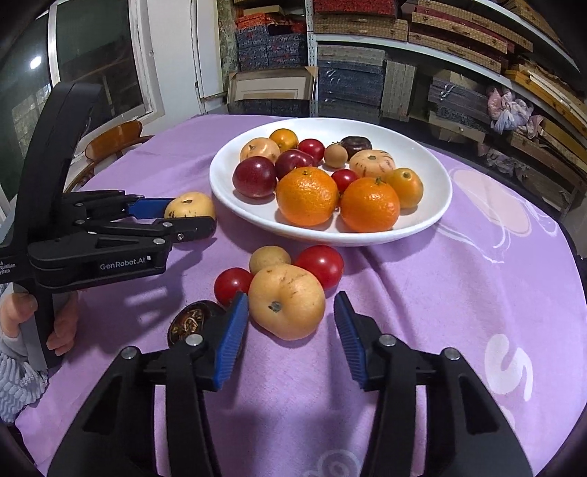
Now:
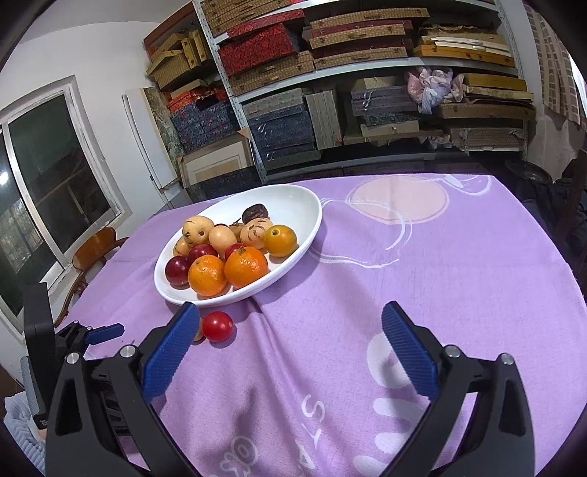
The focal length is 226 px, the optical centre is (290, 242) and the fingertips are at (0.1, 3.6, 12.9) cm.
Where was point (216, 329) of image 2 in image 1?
[323, 271]
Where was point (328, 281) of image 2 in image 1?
[450, 258]
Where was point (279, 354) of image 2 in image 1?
[406, 337]
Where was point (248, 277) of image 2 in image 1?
[376, 220]
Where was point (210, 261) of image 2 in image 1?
[324, 178]
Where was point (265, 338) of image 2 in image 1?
[391, 310]
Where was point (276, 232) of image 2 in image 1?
[408, 176]
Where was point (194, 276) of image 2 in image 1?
[297, 189]
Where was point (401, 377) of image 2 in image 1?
[507, 384]
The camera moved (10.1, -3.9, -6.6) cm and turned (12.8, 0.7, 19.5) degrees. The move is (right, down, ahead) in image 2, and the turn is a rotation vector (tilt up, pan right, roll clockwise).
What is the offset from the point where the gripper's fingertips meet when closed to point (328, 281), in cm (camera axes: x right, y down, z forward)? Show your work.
In image 1: (450, 258)
Lens distortion: too large to triangulate
Depth ≈ 22.4 cm
Right of the camera ≈ 3.9 cm
Down from the camera ≈ 4.0 cm
Offset = (right, down, depth) − fingertips = (3.9, 4.0, 22.4) − (0.1, 3.6, 12.9) = (3.8, 0.4, 9.5) cm
Between the fingers? no
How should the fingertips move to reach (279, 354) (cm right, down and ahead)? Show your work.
In image 1: (406, 337)
Lens distortion: too large to triangulate
Depth ≈ 16.9 cm
Right of the camera ≈ -0.9 cm
Down from the camera ≈ 9.3 cm
Offset = (right, down, depth) − fingertips = (-0.9, 9.3, 16.9) − (0.1, 3.6, 12.9) = (-1.0, 5.7, 4.0) cm
Between the fingers? no
